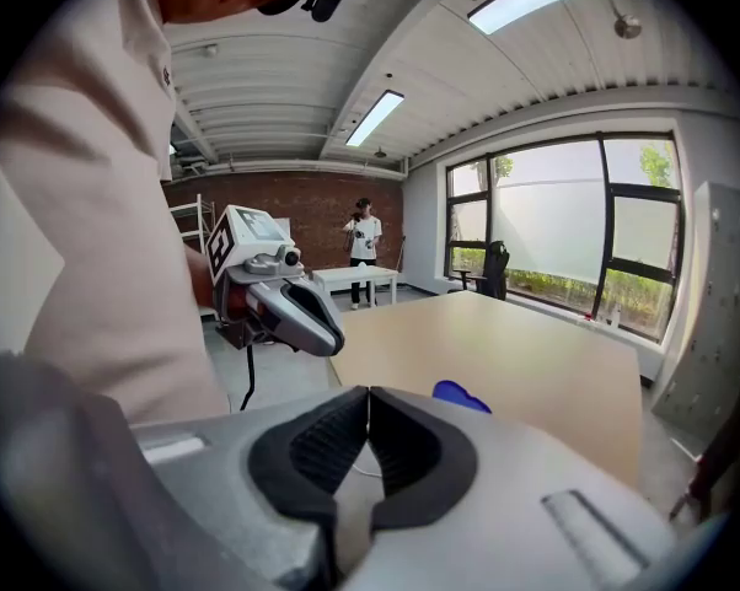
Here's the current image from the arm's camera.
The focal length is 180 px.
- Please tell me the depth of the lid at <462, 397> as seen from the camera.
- 0.27 metres
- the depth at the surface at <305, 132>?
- 2.32 metres
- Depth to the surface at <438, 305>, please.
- 0.92 metres
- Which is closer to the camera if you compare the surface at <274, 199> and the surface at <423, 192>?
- the surface at <274, 199>
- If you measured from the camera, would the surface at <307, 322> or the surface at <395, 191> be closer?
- the surface at <307, 322>
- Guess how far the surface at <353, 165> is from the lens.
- 3.10 metres
